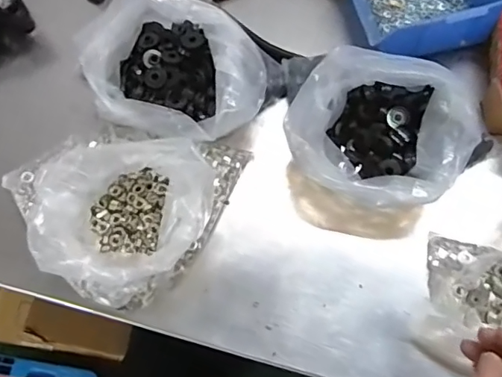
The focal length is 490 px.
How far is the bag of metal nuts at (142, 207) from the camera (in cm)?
39.2
